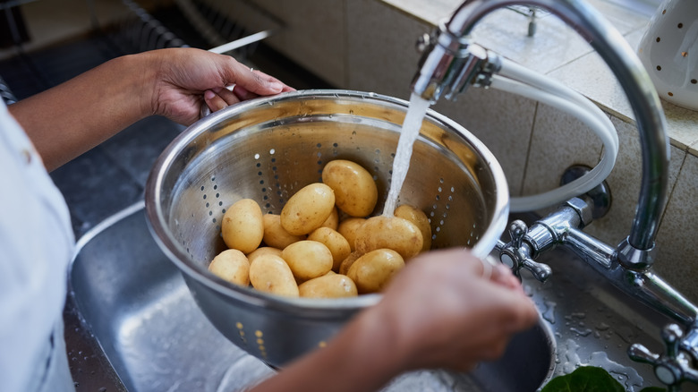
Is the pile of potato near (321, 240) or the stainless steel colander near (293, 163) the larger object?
the stainless steel colander
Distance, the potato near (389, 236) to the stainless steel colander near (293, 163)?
126 millimeters
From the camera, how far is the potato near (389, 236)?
676 millimeters
